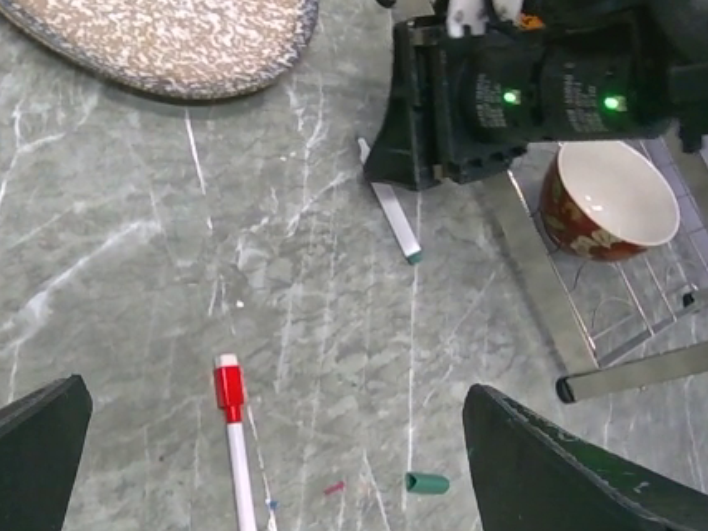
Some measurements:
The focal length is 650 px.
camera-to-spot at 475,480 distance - 0.139 meters
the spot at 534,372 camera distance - 0.547 meters
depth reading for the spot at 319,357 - 0.429 meters
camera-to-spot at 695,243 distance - 0.761 meters
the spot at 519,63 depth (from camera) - 0.365 meters
